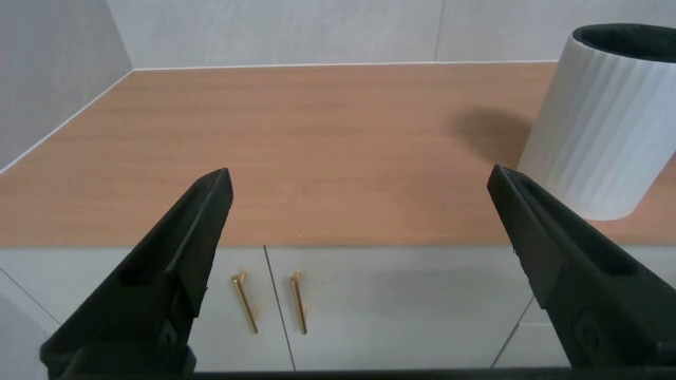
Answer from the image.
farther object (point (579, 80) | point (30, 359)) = point (30, 359)
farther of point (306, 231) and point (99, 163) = point (99, 163)
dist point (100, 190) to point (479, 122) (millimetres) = 655
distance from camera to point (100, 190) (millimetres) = 509
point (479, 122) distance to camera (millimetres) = 656
